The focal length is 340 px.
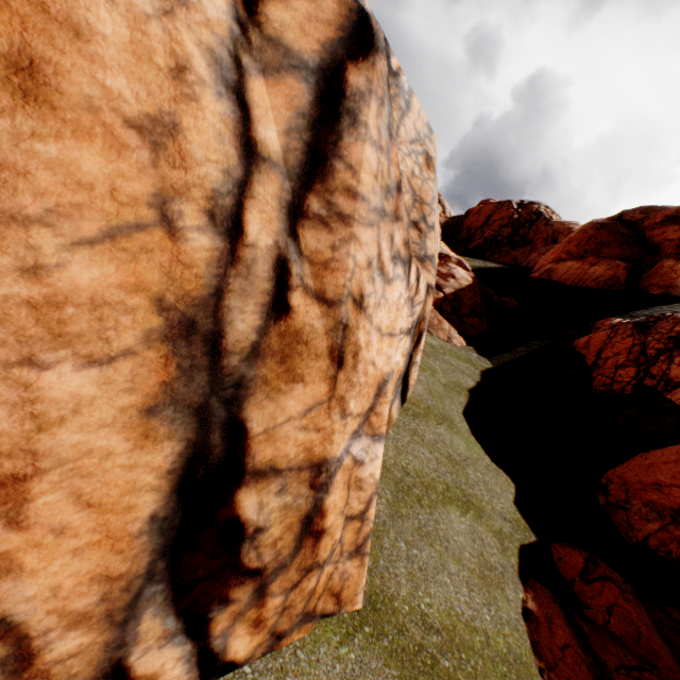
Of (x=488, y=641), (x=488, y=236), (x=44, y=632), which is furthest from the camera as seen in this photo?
(x=488, y=236)

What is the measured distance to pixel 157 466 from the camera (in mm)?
2955

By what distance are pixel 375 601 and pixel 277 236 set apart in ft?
18.7

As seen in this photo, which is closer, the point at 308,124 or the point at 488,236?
the point at 308,124

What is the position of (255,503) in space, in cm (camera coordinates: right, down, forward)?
(-92, 177, 369)

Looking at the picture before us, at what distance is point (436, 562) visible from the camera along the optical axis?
6.53m

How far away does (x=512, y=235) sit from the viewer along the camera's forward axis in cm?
4509

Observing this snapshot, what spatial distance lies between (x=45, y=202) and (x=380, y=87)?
11.3 ft

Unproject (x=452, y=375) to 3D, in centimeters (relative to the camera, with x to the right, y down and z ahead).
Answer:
(485, 154, 1470)

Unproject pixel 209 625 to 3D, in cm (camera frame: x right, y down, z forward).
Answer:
(-140, 306, 365)

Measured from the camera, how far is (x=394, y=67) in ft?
21.1

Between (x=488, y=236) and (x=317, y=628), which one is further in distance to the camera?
(x=488, y=236)

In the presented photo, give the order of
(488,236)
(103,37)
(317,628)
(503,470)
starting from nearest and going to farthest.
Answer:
(103,37), (317,628), (503,470), (488,236)

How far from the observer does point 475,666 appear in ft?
17.6

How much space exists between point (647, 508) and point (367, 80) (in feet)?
43.5

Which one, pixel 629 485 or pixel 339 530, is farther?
pixel 629 485

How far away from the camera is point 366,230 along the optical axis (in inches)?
159

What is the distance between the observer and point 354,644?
4805 millimetres

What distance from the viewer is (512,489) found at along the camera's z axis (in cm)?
990

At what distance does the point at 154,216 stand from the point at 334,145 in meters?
2.01

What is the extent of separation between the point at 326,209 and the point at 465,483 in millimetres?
8282

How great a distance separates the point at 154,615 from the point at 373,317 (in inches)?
153

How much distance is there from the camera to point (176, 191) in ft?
8.54
